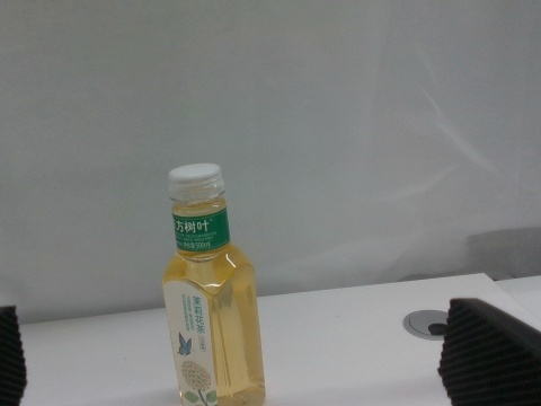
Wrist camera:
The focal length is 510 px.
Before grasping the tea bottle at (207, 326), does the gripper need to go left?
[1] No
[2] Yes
[2]
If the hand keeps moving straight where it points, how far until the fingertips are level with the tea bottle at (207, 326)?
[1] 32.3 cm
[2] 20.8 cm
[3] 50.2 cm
[2]
